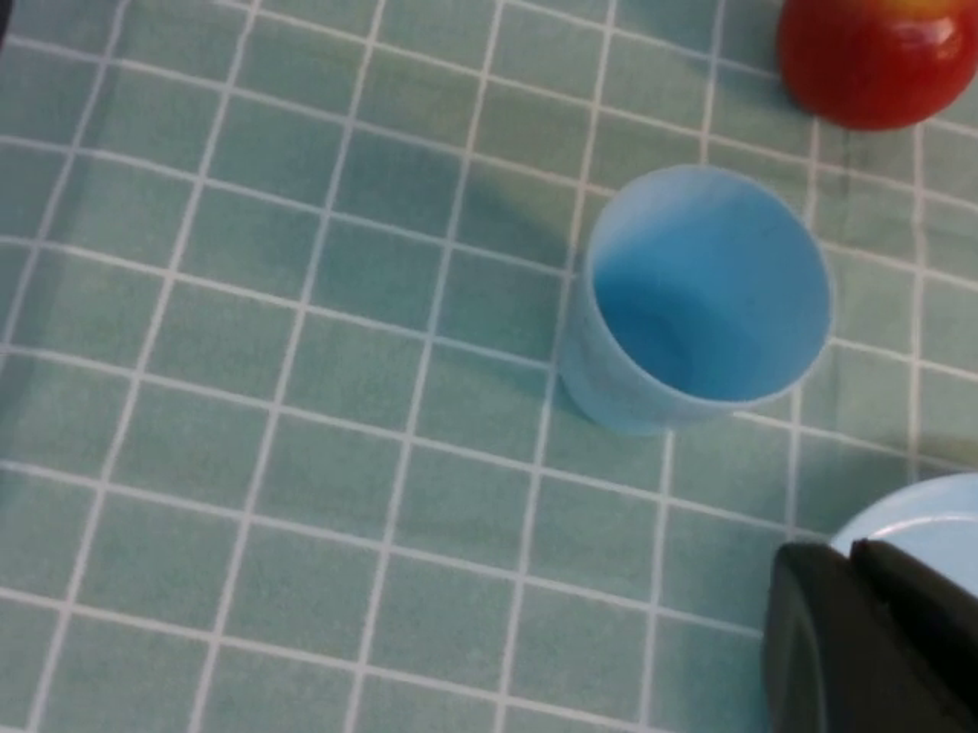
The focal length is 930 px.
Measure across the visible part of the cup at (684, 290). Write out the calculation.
Actual span ~ 8.4 cm
Edge pixels: (655, 171), (716, 414)
Span in pixels = sqrt((716 - 655)**2 + (414 - 171)**2) = 251 px
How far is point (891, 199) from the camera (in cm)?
43.7
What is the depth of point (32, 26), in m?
0.40
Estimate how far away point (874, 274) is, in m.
0.42
